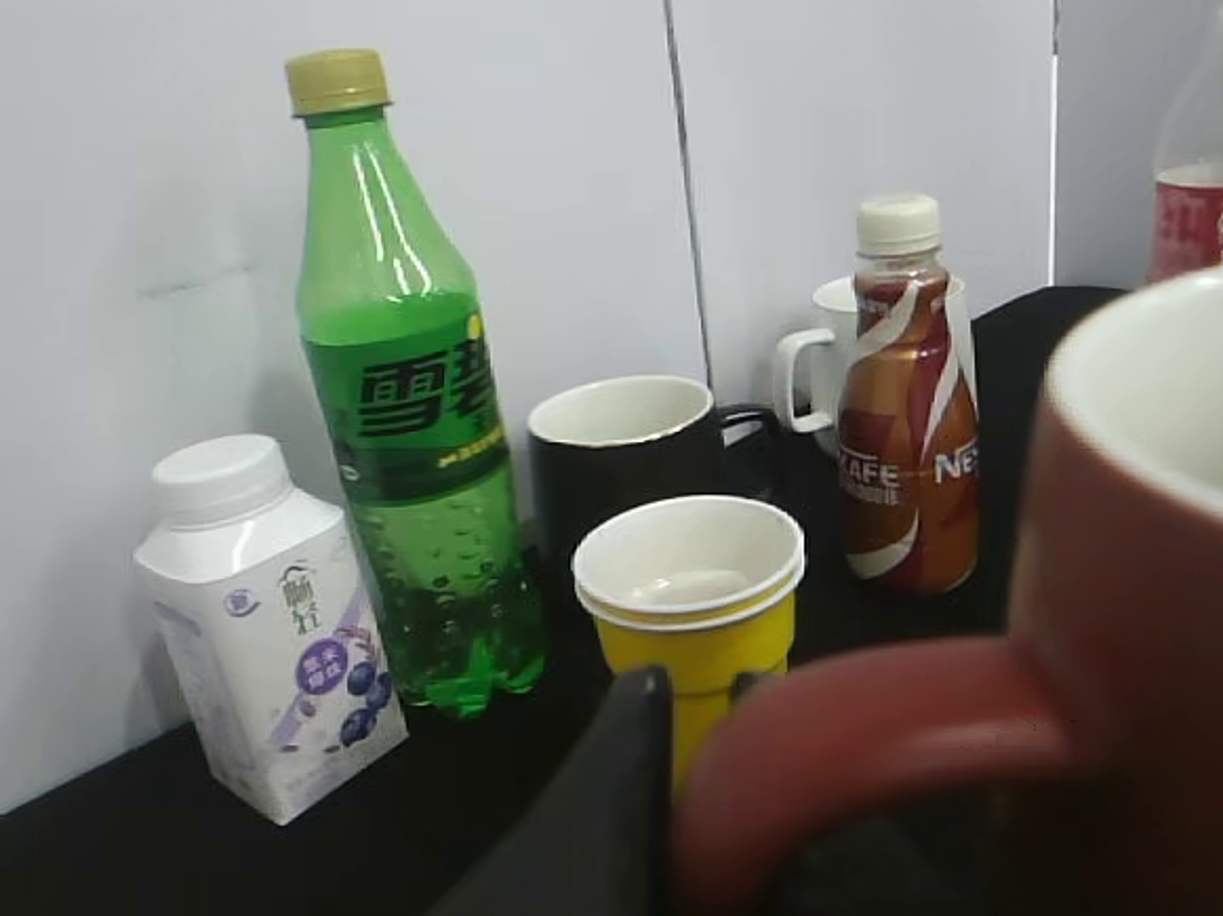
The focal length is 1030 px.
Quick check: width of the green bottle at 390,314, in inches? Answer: 2.2 inches.
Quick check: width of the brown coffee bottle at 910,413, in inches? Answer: 2.0 inches.
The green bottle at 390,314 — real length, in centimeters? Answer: 23.2 centimeters.
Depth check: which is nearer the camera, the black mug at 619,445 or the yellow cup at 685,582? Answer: The yellow cup.
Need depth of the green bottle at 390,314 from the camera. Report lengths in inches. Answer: 13.1 inches.
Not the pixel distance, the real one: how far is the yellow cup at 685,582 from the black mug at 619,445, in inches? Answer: 3.0 inches.
